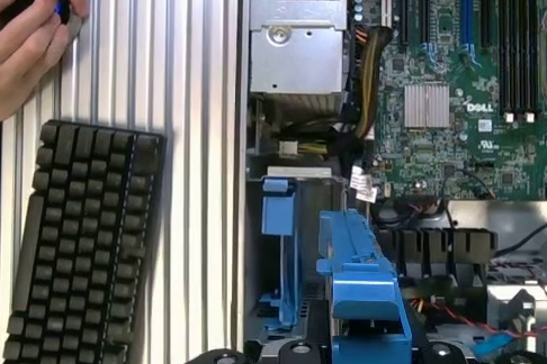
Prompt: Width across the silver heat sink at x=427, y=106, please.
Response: 4.1 cm

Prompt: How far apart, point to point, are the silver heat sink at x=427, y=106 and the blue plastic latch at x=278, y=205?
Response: 19.8 cm

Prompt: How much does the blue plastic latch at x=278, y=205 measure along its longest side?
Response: 3.8 cm

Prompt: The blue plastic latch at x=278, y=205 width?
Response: 2.1 cm

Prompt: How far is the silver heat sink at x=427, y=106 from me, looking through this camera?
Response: 43.1 cm

